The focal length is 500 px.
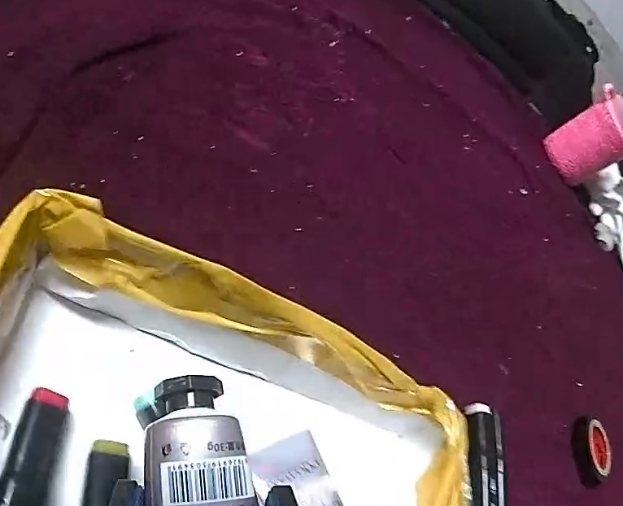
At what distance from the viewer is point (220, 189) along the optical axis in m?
0.220

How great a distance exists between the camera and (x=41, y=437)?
0.111 meters

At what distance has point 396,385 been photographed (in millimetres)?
179

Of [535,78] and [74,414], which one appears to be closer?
[74,414]

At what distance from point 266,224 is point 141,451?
119 mm

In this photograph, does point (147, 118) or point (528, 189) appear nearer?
point (147, 118)

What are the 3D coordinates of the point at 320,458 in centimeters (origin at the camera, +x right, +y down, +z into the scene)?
(0.5, 7.6, 17.7)

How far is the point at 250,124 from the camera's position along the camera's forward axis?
0.841ft

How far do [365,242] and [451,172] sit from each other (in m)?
0.152

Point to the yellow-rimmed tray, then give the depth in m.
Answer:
(372, 369), 0.173 m

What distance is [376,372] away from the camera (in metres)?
0.174

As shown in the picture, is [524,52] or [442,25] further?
[524,52]

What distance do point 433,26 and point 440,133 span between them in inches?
10.62

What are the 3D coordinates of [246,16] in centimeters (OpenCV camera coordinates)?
(-3.5, -16.3, 31.5)

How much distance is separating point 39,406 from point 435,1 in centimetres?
149.9

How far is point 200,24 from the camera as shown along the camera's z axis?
0.277 meters

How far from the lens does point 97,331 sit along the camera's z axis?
5.80 inches

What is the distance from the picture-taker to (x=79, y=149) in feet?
0.601
